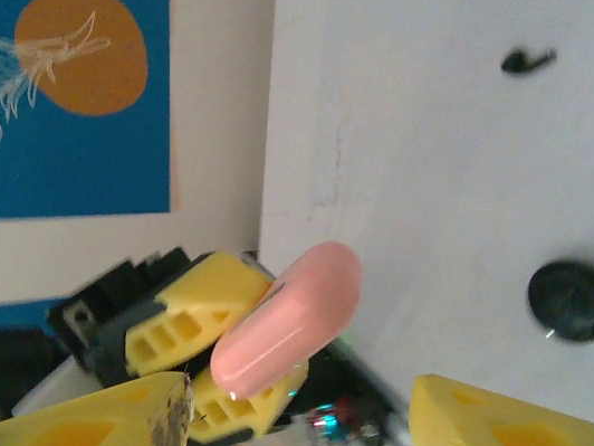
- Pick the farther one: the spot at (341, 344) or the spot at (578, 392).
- the spot at (341, 344)
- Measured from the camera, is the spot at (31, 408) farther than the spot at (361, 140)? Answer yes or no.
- no
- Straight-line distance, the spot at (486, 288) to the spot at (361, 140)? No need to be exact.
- 0.20 m
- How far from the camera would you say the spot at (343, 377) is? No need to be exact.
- 0.48 m
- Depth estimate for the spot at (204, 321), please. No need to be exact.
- 0.15 m
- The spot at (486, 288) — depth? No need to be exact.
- 0.32 m
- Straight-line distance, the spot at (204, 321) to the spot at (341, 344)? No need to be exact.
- 0.37 m
